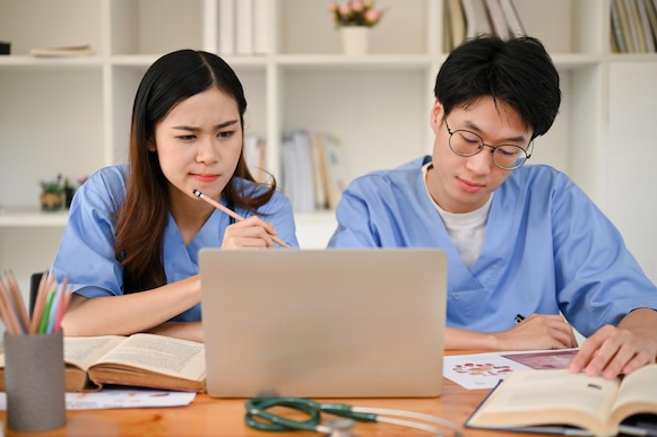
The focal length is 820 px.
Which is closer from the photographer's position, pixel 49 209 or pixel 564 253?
pixel 564 253

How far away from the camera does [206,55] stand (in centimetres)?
178

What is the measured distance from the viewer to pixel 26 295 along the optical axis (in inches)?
123

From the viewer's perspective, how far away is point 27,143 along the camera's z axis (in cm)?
308

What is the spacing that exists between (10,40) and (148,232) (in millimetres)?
1685

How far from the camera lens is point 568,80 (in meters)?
3.00

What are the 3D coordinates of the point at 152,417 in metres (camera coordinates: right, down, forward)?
(-0.24, 0.27, 1.12)

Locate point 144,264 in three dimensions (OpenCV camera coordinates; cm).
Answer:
(-39, 10, 175)

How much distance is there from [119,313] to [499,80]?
0.88 meters

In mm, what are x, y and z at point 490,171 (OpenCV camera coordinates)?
(330, -97, 1686)

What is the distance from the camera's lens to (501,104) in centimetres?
168

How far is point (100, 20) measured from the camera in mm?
3043

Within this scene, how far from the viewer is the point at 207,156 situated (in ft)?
5.48

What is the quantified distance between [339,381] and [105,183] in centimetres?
86

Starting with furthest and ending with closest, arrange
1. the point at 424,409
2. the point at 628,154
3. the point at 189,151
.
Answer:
the point at 628,154, the point at 189,151, the point at 424,409

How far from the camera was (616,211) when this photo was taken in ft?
8.88

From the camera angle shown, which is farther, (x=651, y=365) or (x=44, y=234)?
(x=44, y=234)

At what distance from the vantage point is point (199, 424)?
1.09 m

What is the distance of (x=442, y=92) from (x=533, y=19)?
1.38 m

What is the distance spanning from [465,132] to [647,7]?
1425mm

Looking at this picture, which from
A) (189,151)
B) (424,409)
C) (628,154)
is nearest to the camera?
(424,409)

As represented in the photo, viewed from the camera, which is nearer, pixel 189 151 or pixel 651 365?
pixel 651 365

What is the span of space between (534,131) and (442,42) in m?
1.10
